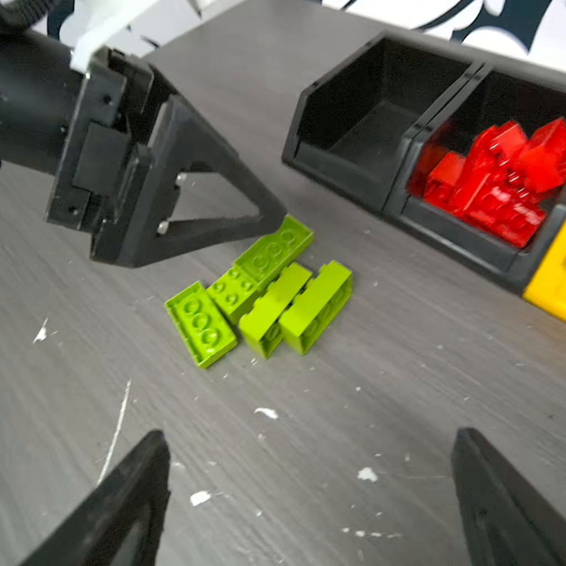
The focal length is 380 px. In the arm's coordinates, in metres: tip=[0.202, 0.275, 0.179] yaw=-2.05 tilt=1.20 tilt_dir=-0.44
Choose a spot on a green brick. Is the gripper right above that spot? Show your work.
Green brick: pixel (208, 334)
Where the gripper would land: (344, 528)
Offset right in the picture ≈ -0.099 m
Offset up in the picture ≈ 0.117 m
Picture right, in the arm's axes = (cos(yaw), sin(yaw)) = (cos(-2.05), sin(-2.05)) = (-0.461, -0.887)
Picture up, in the arm's axes = (-sin(yaw), cos(yaw)) = (0.887, -0.461)
Move = offset right × picture right + offset up × picture up = -0.099 × (-0.461, -0.887) + 0.117 × (0.887, -0.461) = (0.149, 0.034) m
Target = tip + move = (0.202, 0.275) + (0.149, 0.034) = (0.351, 0.309) m
Distance to move = √(0.149² + 0.034²) = 0.153 m
Lined up (within 0.02 m)? 0.153 ≥ 0.02, so no
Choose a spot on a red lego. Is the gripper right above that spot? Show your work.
Red lego: pixel (549, 155)
Where the gripper would land: (344, 528)
Offset right in the picture ≈ 0.169 m
Offset up in the picture ≈ 0.197 m
Picture right, in the arm's axes = (cos(yaw), sin(yaw)) = (cos(-2.05), sin(-2.05)) = (-0.461, -0.887)
Picture up, in the arm's axes = (-sin(yaw), cos(yaw)) = (0.887, -0.461)
Move = offset right × picture right + offset up × picture up = 0.169 × (-0.461, -0.887) + 0.197 × (0.887, -0.461) = (0.097, -0.241) m
Target = tip + move = (0.202, 0.275) + (0.097, -0.241) = (0.299, 0.034) m
Distance to move = √(0.097² + (-0.241)²) = 0.260 m
Lined up (within 0.02 m)? 0.260 ≥ 0.02, so no
